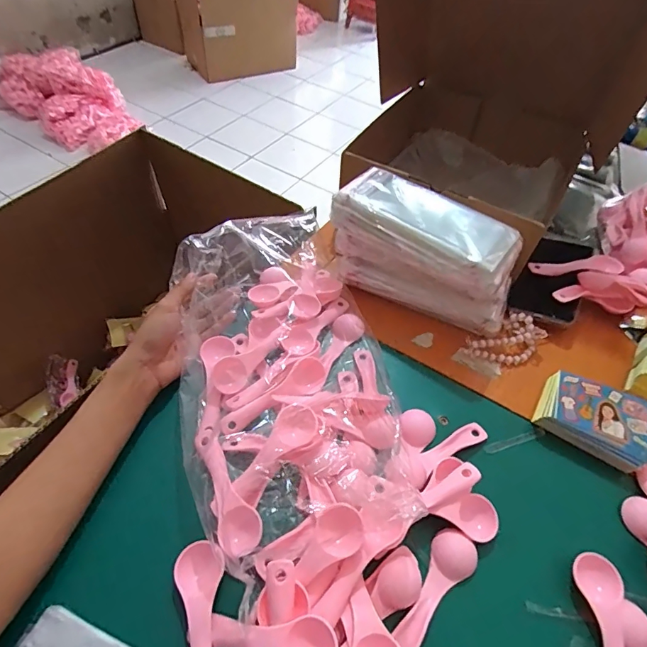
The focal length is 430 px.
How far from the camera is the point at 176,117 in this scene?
7.405 ft

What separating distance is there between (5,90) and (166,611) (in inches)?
100.71

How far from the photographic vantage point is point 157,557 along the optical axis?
33.3 cm

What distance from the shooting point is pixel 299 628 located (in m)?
0.283

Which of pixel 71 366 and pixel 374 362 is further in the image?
pixel 71 366

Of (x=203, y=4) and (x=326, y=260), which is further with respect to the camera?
(x=203, y=4)

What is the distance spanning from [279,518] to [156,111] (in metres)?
2.449

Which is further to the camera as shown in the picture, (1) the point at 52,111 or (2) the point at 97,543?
(1) the point at 52,111

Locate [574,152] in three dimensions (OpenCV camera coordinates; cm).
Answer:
(33.7, -23.0, 57.7)

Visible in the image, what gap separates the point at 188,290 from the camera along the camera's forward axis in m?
0.443

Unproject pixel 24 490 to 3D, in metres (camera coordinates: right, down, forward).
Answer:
(-0.224, 0.125, 0.321)

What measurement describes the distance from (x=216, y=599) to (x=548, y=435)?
13.20 inches

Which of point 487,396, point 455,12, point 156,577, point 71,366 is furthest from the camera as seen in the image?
point 71,366

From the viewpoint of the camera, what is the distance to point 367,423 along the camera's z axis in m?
0.401

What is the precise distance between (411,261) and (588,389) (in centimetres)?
22.0

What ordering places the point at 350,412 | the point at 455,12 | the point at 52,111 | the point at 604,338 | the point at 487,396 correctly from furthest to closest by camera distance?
1. the point at 52,111
2. the point at 455,12
3. the point at 604,338
4. the point at 487,396
5. the point at 350,412

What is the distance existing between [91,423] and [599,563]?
436 mm

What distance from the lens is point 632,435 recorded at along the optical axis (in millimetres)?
403

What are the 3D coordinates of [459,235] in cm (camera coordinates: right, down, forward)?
(13.6, -8.8, 43.1)

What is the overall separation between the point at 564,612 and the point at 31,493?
0.418 metres

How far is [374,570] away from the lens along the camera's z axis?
0.338m

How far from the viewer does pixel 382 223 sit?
458 millimetres

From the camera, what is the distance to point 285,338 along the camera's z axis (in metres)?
0.446
